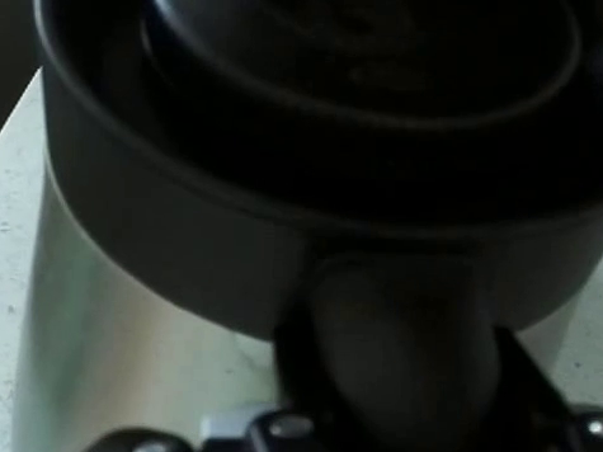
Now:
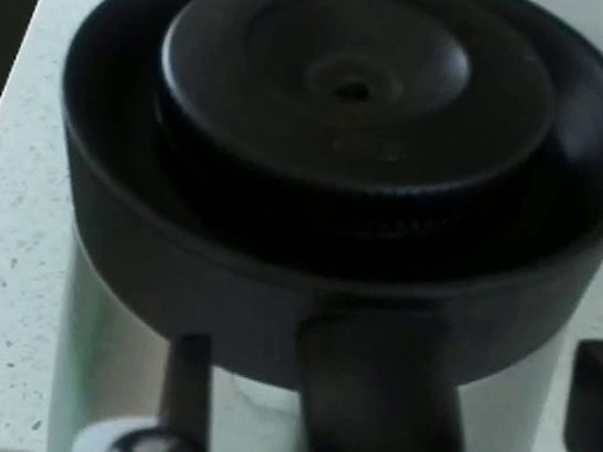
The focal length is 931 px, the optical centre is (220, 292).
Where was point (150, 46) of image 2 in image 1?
moved
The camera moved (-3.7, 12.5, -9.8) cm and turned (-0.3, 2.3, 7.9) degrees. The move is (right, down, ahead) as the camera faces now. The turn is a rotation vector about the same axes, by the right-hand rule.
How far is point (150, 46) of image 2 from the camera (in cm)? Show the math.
Match in image 1: it moved, so can't triangulate
Depth by eye ≈ 22.0 cm
